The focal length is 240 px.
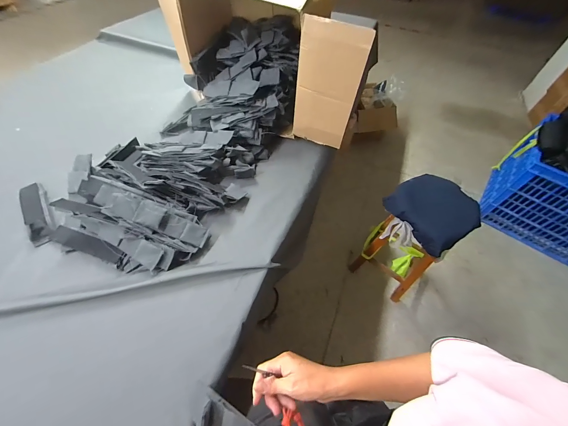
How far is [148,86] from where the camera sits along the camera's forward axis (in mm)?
1134

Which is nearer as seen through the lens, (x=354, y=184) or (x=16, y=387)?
(x=16, y=387)

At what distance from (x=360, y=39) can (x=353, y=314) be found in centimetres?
117.4

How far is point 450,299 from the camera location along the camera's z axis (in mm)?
1334

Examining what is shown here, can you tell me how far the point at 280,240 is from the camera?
1.896 ft

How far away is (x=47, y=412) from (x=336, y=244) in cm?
133.9

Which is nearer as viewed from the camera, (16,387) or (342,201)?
(16,387)

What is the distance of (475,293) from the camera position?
1.320m

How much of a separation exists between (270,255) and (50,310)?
43.3cm

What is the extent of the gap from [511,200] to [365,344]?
1168mm

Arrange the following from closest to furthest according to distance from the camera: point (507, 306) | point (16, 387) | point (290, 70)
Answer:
point (16, 387) < point (290, 70) < point (507, 306)

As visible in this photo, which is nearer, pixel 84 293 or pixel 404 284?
pixel 84 293

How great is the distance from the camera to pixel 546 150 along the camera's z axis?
1.255 m

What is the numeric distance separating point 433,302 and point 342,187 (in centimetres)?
88.3

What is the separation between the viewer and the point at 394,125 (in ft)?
6.710

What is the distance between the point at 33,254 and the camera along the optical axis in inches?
21.12

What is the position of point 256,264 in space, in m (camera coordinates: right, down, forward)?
(-0.061, 0.115, 0.542)

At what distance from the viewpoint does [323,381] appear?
32.8 cm

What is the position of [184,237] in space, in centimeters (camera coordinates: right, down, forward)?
(-21.4, 5.3, 52.6)

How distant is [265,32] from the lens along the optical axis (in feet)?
2.363

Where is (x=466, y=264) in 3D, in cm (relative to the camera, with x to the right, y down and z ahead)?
(103.1, 29.3, 138.2)

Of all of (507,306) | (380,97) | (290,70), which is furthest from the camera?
(380,97)

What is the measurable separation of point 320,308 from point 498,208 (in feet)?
4.067
